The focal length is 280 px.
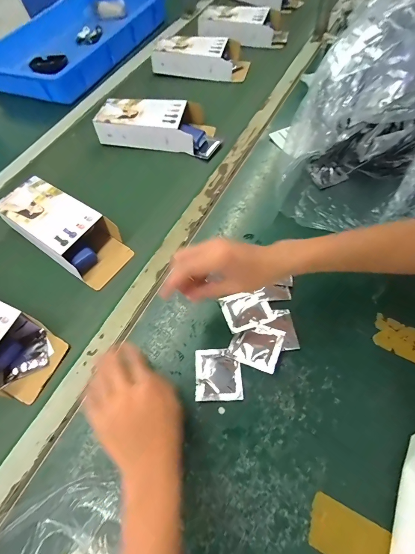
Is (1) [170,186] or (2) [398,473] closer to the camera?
(2) [398,473]

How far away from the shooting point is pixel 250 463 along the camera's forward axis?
0.338m

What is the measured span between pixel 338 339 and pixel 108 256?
0.401 meters

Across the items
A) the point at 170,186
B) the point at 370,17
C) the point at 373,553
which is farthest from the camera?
the point at 170,186

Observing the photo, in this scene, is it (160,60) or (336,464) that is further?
(160,60)

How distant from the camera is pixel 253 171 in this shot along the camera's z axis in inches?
22.70

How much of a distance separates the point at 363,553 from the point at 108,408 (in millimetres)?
311

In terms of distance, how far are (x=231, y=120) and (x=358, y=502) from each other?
0.940 m

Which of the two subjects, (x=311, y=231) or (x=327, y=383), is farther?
(x=311, y=231)

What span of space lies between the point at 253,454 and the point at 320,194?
444mm

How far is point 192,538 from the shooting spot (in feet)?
1.009

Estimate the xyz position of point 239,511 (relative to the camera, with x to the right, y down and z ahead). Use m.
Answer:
(0.037, 0.269, 0.317)

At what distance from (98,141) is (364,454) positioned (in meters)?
0.747

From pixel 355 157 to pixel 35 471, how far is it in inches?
27.51

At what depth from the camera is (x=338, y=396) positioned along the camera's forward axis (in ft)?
1.198

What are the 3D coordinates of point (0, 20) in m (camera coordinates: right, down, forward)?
(-0.956, -1.184, 1.277)

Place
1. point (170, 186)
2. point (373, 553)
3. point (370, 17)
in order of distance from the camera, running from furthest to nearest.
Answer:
1. point (170, 186)
2. point (370, 17)
3. point (373, 553)

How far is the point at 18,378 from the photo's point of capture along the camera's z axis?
40.6 cm

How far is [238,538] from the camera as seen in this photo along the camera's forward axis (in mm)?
307

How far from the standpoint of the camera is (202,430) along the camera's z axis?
357 mm

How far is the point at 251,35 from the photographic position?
74.7 cm

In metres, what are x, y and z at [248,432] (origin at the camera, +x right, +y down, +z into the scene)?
(0.053, 0.199, 0.354)

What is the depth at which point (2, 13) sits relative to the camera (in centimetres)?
126.9
